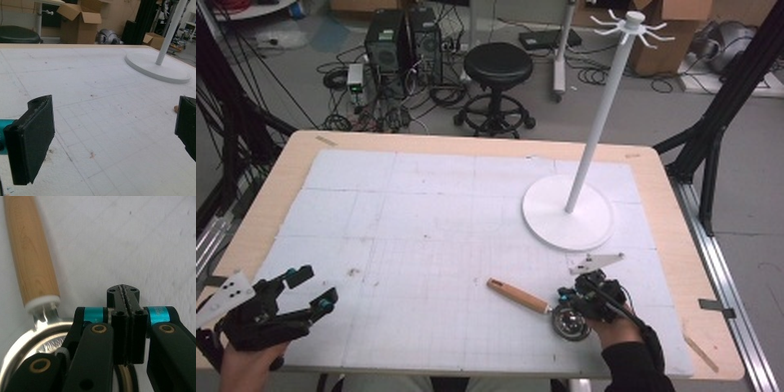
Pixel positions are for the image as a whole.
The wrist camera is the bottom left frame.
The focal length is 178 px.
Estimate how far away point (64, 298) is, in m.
0.117
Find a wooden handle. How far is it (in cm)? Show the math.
Position in the image: (29, 253)
Edge pixels: (13, 251), (46, 244)
Size in the image = √((46 - 13)² + (251 - 244)²) = 34 px
Real size ≈ 2.1 cm
Distance from the camera = focal length × real size / size in the image = 178 × 2.1 / 34 = 11.0 cm
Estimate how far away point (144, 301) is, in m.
0.114
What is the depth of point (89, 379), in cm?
4.7
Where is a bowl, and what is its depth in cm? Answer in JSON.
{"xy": [17, 353], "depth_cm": 9.3}
